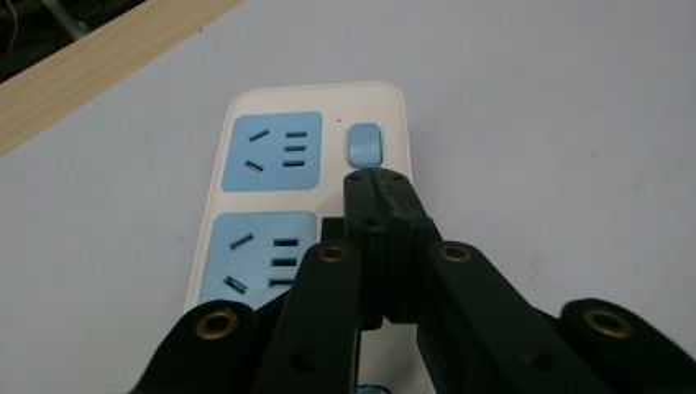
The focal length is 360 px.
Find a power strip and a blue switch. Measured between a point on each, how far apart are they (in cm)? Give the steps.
Power strip: pixel (307, 133), depth: about 13.1 cm
Blue switch: pixel (363, 133), depth: about 12.7 cm
Offset in the image plane: about 2.0 cm
Depth offset = 13.1 - 12.7 = 0.4 cm
Total distance = sqrt(offset in the image plane^2 + depth offset^2) = sqrt(2.0^2 + 0.4^2) = 2.0 cm
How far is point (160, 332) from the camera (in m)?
0.13
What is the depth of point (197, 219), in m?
0.15
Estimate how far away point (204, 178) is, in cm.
16.2
